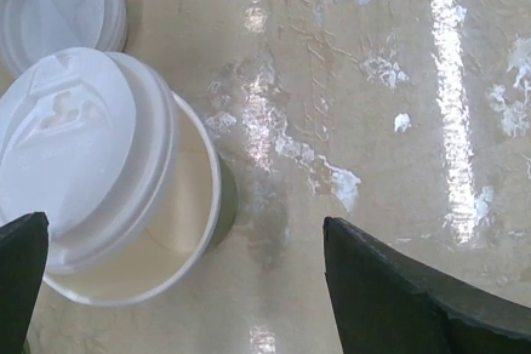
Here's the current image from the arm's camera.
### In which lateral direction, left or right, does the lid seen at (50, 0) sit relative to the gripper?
left

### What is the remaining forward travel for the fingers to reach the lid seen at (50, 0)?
20.0 centimeters

